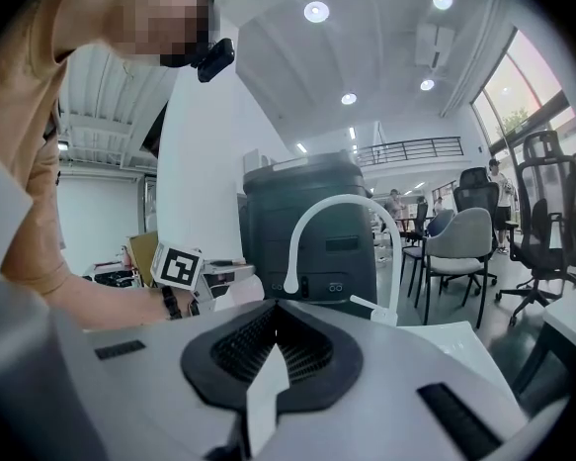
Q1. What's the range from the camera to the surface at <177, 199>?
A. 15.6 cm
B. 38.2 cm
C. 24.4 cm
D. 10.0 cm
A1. B

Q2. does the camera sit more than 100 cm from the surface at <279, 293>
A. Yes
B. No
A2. B

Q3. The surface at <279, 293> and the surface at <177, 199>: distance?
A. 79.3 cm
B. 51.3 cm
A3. B

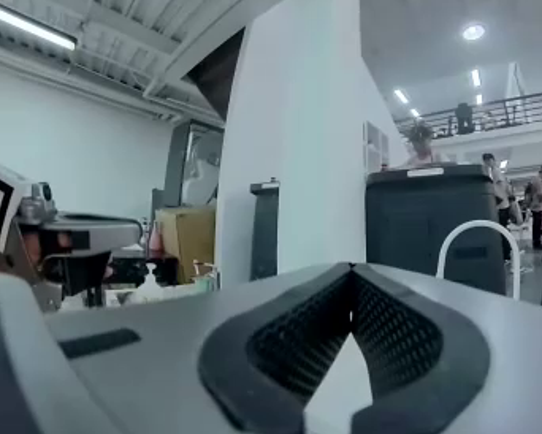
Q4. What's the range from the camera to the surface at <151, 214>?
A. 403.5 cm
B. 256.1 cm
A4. A

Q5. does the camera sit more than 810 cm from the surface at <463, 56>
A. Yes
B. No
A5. B

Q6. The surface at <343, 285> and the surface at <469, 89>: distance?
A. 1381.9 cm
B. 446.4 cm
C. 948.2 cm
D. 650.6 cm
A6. D

